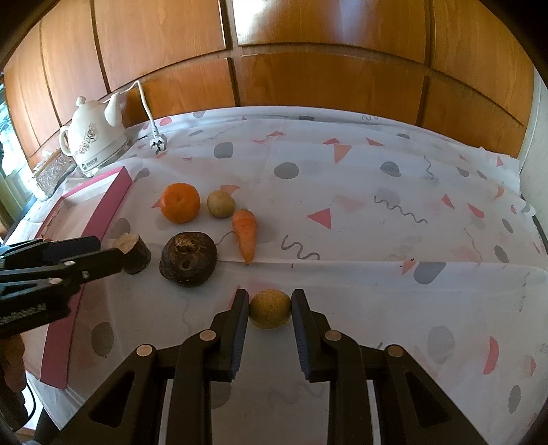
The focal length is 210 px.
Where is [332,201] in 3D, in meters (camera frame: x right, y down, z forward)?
(0.066, -0.039, 0.210)

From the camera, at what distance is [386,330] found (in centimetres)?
11.9

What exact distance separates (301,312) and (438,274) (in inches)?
5.12

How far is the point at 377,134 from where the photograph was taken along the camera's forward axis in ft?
1.008

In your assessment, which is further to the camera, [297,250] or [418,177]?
[418,177]

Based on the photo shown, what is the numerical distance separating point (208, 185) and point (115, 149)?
1.100 ft

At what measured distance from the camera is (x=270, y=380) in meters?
0.107

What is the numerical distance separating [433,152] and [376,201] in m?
0.220

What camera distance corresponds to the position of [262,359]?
0.116 metres

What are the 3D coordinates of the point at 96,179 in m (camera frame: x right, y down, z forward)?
(-0.283, -0.097, 0.249)

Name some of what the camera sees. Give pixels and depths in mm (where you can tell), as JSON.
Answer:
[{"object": "small yellow fruit", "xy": [271, 310], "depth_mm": 114}, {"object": "glass dish", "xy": [51, 178]}]

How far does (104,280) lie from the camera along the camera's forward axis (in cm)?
15.5

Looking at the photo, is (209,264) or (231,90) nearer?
(209,264)

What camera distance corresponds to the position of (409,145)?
0.279 meters

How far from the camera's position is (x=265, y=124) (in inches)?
13.31

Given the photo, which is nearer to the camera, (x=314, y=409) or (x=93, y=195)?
(x=314, y=409)

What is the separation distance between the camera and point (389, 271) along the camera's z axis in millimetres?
140

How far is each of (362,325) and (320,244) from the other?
76mm
